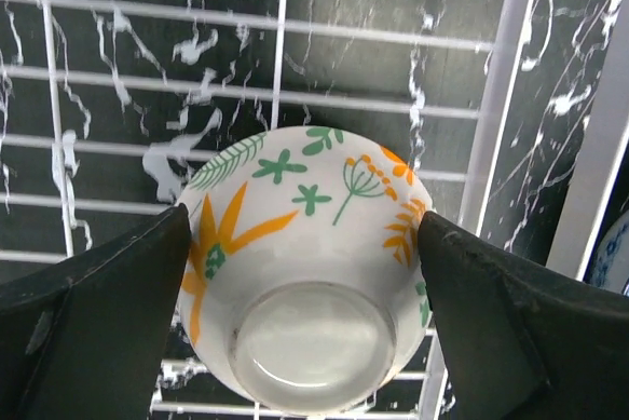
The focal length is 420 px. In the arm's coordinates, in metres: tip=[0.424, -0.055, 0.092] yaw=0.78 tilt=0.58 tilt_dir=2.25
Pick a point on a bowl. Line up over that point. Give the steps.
Bowl: pixel (304, 309)
Going straight down, the gripper lands at: (302, 217)
Gap right in the picture ≈ -0.001 m
Gap up in the picture ≈ -0.014 m
Picture right, in the arm's axes = (cos(yaw), sin(yaw)) = (cos(0.78), sin(0.78)) = (0.711, 0.703)
Picture up, in the arm's axes = (-sin(yaw), cos(yaw)) = (-0.703, 0.711)
Move = gap right * picture right + gap up * picture up = -0.001 * (0.711, 0.703) + (-0.014) * (-0.703, 0.711) = (0.009, -0.011) m
Target = tip + move = (0.424, -0.055) + (0.009, -0.011) = (0.433, -0.066) m
Length of the move = sqrt(0.009^2 + (-0.011)^2) = 0.014 m
Lined up before moving (within 0.02 m)? 0.014 < 0.02, so yes
